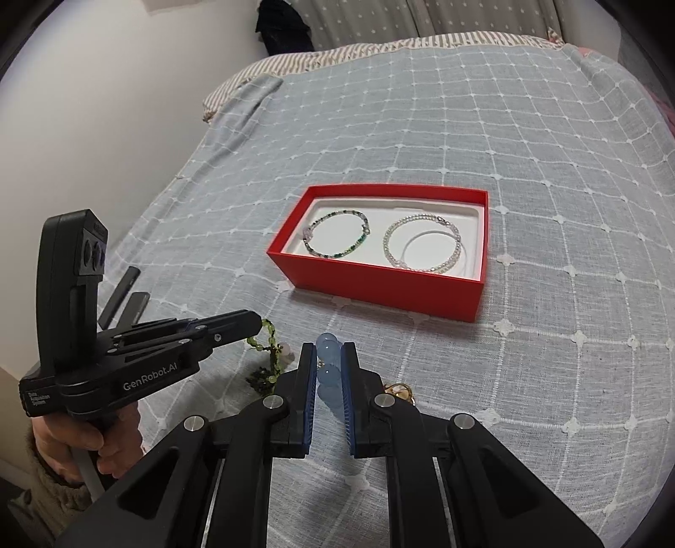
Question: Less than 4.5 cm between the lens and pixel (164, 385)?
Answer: no

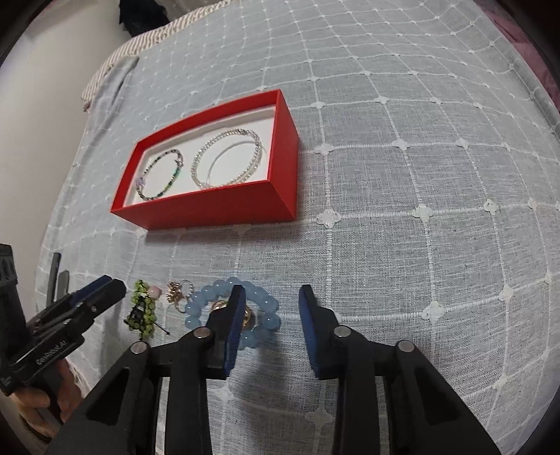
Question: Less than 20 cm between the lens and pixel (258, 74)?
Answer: no

